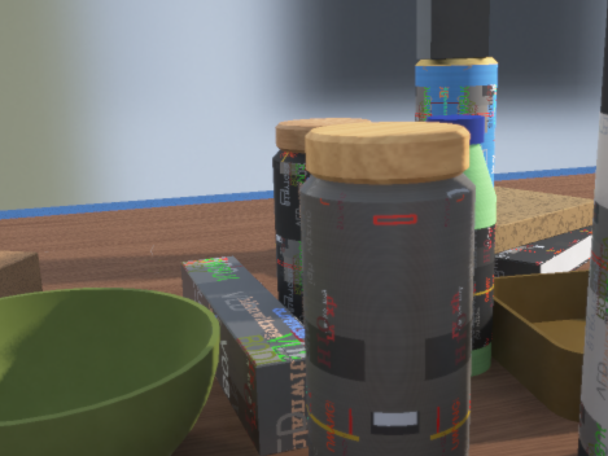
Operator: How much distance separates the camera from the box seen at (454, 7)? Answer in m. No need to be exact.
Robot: ~0.57 m
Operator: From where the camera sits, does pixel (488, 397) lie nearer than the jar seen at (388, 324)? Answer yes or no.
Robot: no
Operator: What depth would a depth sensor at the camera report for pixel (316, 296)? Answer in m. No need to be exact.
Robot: ~0.25 m
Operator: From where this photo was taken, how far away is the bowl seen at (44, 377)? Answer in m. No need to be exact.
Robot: ~0.36 m
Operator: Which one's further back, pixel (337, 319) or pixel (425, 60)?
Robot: pixel (425, 60)
